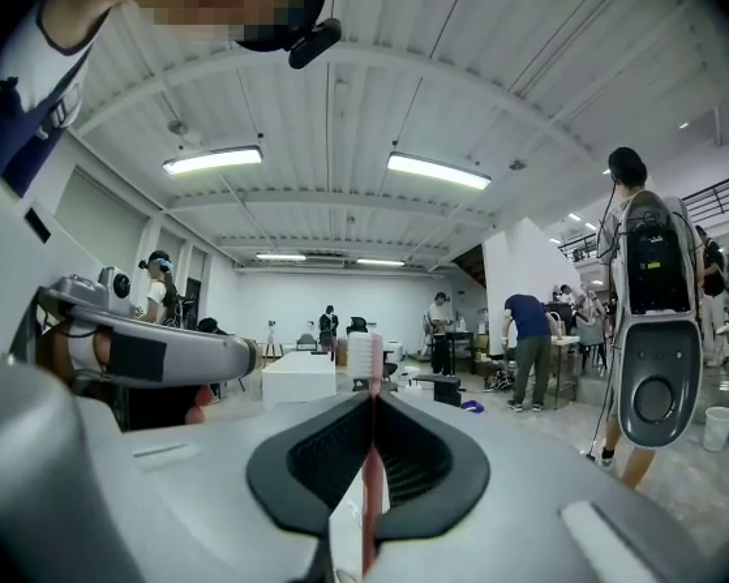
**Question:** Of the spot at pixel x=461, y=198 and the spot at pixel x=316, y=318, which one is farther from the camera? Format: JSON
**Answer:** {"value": "spot at pixel x=316, y=318"}

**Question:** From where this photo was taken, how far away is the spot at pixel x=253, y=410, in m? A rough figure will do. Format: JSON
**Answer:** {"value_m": 2.1}

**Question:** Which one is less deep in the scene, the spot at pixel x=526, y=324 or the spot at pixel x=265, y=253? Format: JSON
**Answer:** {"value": "spot at pixel x=526, y=324"}

